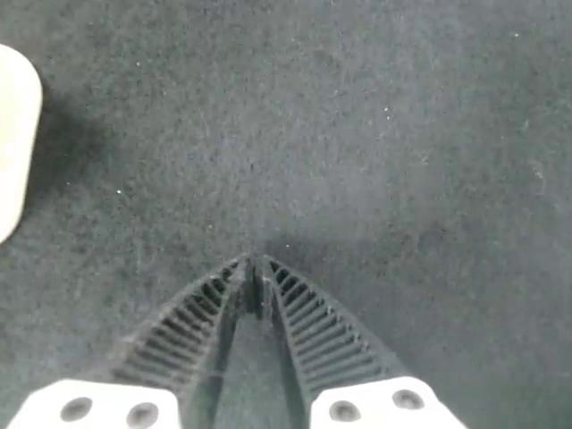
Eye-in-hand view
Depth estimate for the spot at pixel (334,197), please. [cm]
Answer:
13.9 cm
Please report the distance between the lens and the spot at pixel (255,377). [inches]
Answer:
5.2 in
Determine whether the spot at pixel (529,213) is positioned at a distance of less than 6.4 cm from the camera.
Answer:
No
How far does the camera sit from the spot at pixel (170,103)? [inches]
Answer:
5.6 in
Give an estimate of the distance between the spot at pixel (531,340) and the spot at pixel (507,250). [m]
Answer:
0.030 m
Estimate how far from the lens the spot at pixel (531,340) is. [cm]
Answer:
13.5 cm
